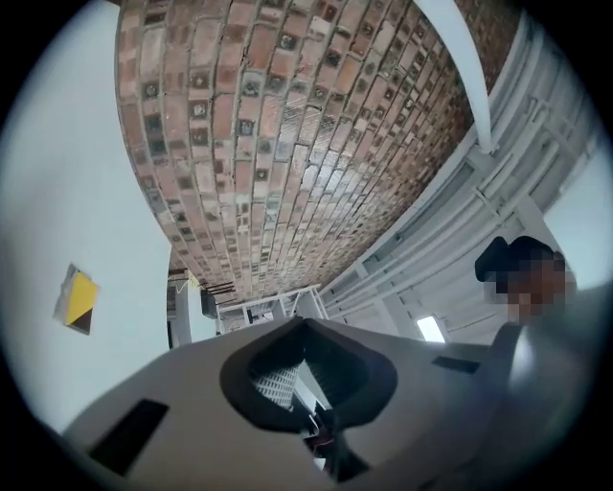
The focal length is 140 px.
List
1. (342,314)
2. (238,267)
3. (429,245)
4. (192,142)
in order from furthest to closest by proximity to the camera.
(342,314), (429,245), (238,267), (192,142)

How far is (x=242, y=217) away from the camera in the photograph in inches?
26.27

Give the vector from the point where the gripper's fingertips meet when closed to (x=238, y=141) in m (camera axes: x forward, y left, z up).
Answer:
(0.281, 0.223, 0.381)

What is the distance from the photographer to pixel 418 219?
183.0 cm

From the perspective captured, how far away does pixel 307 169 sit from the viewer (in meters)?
0.584

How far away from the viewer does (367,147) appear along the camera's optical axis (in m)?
0.577

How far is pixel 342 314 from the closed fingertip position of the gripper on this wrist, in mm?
3240

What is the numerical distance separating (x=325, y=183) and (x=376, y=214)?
68.9 cm

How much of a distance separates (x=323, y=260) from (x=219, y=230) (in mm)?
1108

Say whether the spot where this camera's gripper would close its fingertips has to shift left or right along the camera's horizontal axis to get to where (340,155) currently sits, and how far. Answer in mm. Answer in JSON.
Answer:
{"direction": "right", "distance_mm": 152}

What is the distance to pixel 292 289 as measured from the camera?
210.3cm

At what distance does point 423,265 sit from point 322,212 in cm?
195.7

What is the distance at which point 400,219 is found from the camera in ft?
4.695

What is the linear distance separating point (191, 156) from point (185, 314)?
2.670 ft

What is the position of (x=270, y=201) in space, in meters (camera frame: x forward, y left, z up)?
(0.659, 0.159, 0.190)

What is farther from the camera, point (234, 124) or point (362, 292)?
point (362, 292)

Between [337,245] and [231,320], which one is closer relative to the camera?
[337,245]

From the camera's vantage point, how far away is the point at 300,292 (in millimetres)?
2065

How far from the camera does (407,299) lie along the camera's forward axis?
2.036 m

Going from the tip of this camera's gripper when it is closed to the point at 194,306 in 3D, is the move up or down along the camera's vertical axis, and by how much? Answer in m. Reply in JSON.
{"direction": "down", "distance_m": 0.371}

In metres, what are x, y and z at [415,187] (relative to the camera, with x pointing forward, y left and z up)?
(1.014, -0.939, 0.466)

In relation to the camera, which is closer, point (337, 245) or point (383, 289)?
point (337, 245)

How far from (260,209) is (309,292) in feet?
6.034

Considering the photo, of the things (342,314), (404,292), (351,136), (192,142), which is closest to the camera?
(192,142)

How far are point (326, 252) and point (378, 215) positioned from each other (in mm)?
596

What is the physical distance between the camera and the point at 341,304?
2942mm

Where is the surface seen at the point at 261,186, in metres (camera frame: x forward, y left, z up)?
(0.572, 0.182, 0.233)
